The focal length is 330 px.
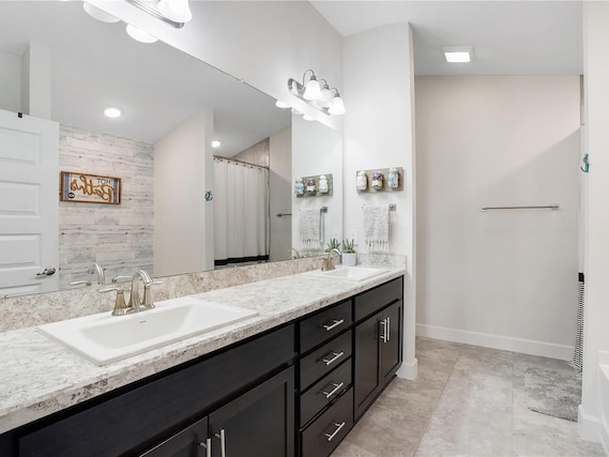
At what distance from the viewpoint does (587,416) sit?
1.88 m

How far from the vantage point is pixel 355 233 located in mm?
2838

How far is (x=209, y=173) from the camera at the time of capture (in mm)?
1756

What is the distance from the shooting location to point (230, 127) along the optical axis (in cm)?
188

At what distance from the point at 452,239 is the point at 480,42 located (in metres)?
1.76

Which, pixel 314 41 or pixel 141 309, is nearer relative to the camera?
pixel 141 309

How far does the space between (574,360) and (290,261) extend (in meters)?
2.56

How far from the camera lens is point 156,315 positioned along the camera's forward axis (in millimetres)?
1271

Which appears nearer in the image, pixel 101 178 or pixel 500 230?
pixel 101 178

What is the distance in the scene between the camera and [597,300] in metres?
1.83

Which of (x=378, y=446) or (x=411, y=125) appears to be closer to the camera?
(x=378, y=446)

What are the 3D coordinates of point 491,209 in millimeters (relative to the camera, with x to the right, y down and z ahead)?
(1792, -185, 3191)

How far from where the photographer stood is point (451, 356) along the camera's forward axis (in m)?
3.00

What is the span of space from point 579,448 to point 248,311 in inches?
78.0

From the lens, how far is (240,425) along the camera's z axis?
1.10 m

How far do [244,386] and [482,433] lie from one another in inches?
62.9

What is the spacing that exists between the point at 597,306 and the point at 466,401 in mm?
998

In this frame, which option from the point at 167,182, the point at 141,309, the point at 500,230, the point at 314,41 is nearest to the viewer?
the point at 141,309

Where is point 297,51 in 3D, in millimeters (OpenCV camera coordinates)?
(-54, -1265, 2399)

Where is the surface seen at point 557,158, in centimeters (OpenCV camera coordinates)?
(224, -62, 296)

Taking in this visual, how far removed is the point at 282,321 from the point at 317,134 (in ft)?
5.85

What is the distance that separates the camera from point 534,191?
3034 millimetres

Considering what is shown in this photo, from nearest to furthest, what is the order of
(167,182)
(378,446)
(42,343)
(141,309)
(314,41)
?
(42,343) → (141,309) → (167,182) → (378,446) → (314,41)
